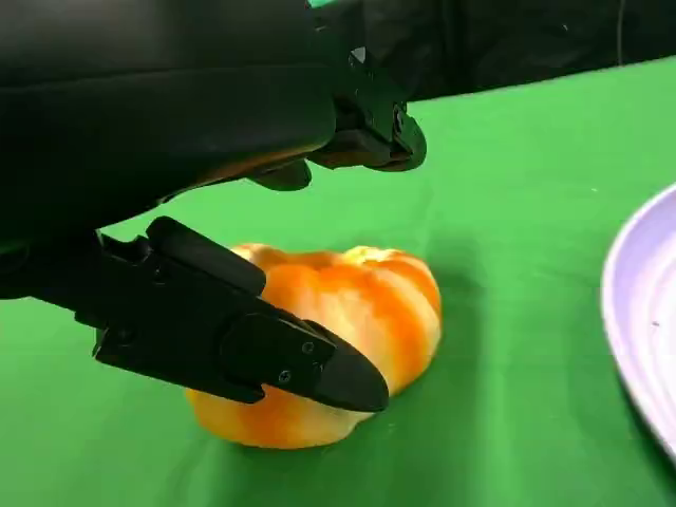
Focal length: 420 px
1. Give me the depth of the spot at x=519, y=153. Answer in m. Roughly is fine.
About 0.29 m
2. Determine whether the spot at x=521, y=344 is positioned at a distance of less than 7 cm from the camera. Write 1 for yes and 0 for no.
0
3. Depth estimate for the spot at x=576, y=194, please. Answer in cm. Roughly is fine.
About 23 cm
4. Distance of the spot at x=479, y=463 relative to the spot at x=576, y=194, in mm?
About 168 mm
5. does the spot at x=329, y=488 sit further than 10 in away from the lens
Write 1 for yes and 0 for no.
0
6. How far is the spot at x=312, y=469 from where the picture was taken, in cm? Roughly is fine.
About 14 cm
